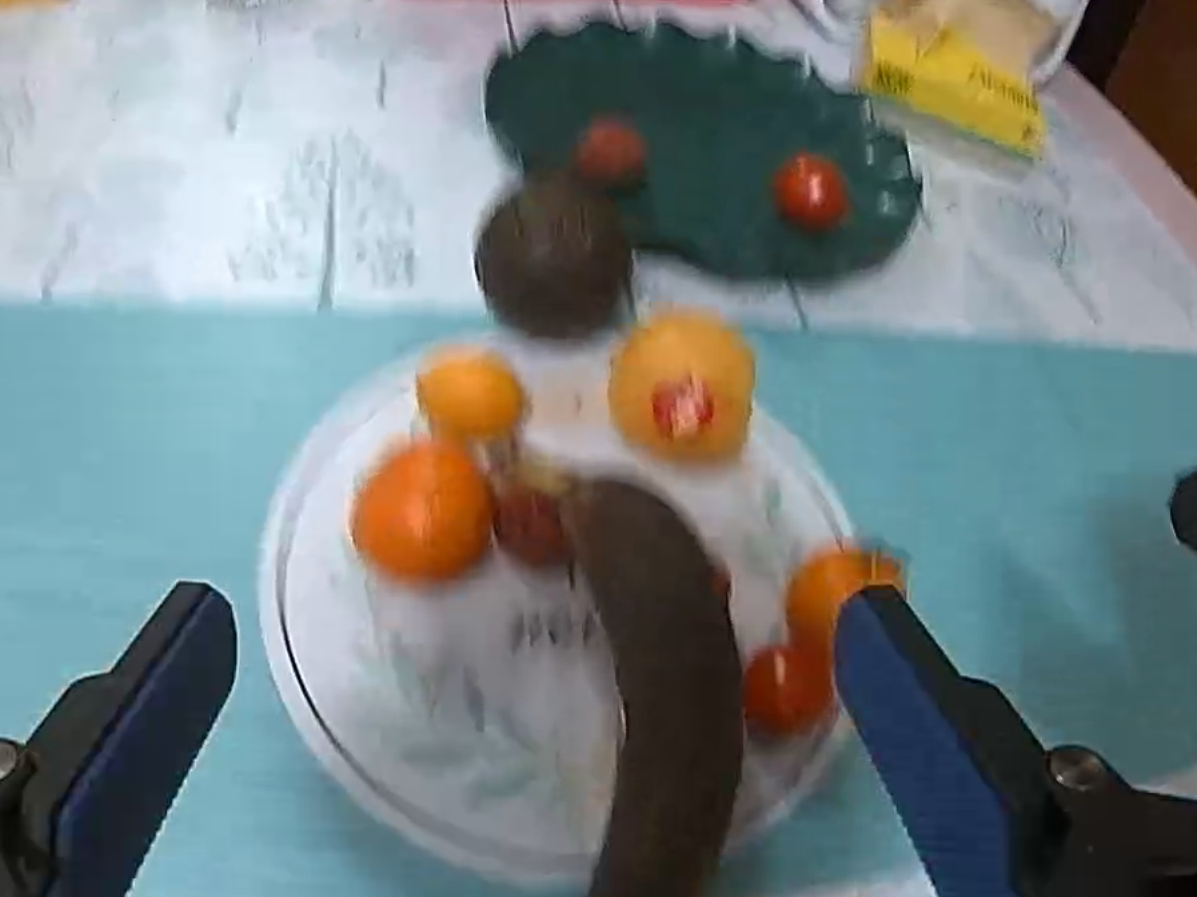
(1) distance camera the white plate
Answer in a sentence.
Solution: From where the picture was taken, the white plate is about 0.221 m away.
(2) distance camera the large orange
Answer in a sentence.
Solution: From where the picture was taken, the large orange is about 0.263 m away.
(3) distance camera the dark brown banana
Answer in a sentence.
Solution: From where the picture was taken, the dark brown banana is about 0.196 m away.
(4) distance camera the mandarin
Answer in a sentence.
Solution: From where the picture was taken, the mandarin is about 0.229 m away.
(5) How much distance lies between the mandarin @ (421, 511) and the white plate @ (398, 725), point to point? Answer in a sentence.
Solution: distance from the mandarin to the white plate is roughly 0.064 m
(6) How far off is the large orange @ (681, 385) from the dark brown banana @ (665, 712)? Reply in plain English.
Solution: Straight-line distance, the dark brown banana to the large orange: 0.108 m.
(7) the mandarin how wide
Answer in a sentence.
Solution: A grasp on the mandarin requires a jaw opening of about 0.043 m.
